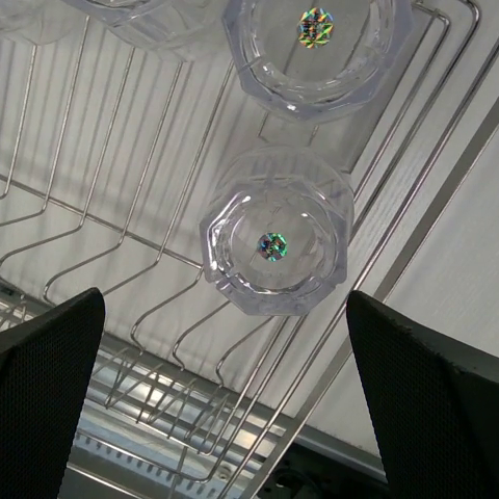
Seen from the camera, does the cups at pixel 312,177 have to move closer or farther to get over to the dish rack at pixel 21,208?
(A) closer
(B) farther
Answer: B
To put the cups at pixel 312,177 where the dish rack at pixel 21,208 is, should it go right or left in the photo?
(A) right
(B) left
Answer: B
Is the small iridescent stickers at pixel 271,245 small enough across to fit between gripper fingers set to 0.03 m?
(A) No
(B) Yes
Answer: B
